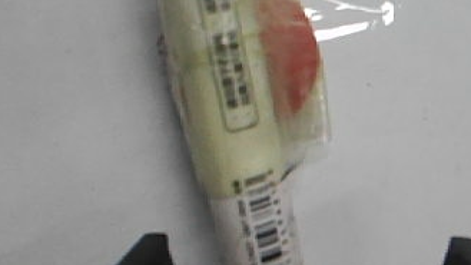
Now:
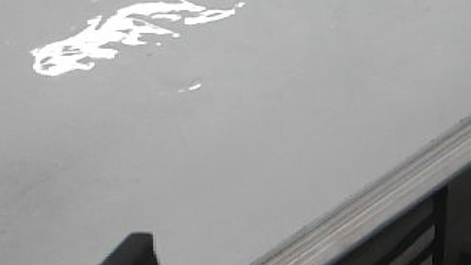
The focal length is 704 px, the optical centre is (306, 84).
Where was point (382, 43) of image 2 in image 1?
out of view
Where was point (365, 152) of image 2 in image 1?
out of view
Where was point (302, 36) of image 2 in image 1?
out of view
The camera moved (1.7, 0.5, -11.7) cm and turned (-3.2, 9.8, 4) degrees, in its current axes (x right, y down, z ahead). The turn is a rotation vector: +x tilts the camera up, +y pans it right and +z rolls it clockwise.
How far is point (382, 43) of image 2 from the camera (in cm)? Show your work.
In image 1: out of view, so can't triangulate
Depth by eye ≈ 30.0 cm
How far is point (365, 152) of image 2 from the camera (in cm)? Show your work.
In image 1: out of view, so can't triangulate
Depth by eye ≈ 30.2 cm
